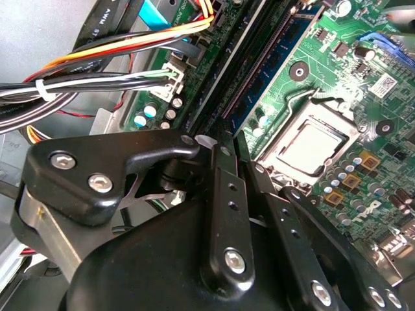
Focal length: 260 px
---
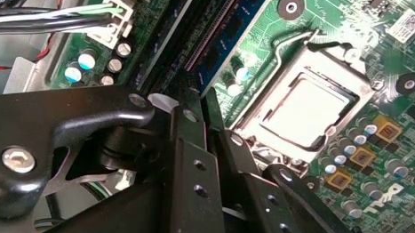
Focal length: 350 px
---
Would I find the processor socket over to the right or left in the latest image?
right

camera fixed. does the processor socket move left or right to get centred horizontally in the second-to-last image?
left

